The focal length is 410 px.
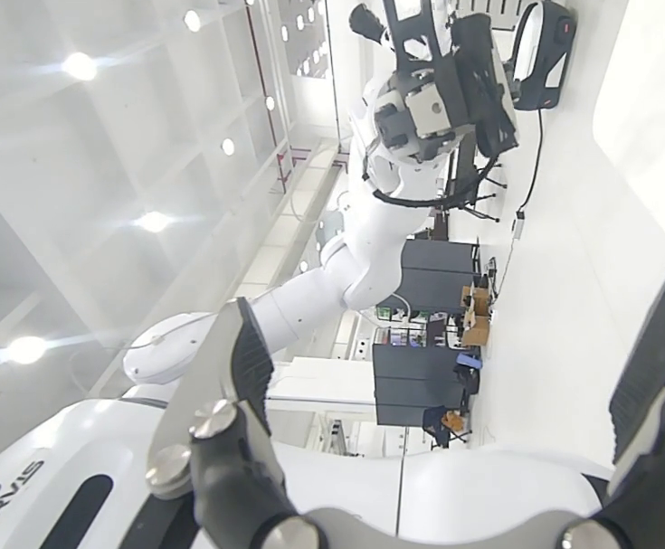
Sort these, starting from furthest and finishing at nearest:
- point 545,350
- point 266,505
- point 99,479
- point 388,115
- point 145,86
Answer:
1. point 145,86
2. point 545,350
3. point 99,479
4. point 388,115
5. point 266,505

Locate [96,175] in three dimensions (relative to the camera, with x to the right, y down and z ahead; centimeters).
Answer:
(-254.3, -114.2, 558.5)

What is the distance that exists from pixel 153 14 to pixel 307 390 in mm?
5316

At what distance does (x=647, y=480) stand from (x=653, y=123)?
486mm

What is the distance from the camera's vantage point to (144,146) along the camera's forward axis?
234.80 inches

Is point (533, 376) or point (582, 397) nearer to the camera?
point (582, 397)

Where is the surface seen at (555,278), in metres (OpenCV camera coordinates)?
(1.514, 0.027, 2.466)

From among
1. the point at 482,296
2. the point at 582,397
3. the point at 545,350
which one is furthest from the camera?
the point at 482,296

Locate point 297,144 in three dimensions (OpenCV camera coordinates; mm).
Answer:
(-576, -2584, 8443)

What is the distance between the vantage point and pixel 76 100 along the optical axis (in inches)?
210.08

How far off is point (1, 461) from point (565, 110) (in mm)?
2959

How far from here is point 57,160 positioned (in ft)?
17.230

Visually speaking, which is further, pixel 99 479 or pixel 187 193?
pixel 187 193

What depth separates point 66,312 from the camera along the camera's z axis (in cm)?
554.2

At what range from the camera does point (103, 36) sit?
546.0cm

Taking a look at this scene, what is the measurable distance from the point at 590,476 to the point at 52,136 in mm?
5915

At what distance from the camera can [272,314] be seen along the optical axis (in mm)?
591

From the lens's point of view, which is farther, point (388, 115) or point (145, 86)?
point (145, 86)

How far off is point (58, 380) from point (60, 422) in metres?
5.953

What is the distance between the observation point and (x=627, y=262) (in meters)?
1.522

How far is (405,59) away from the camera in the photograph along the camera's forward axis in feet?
0.972

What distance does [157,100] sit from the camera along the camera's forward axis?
6060 millimetres

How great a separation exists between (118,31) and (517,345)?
576.4 centimetres
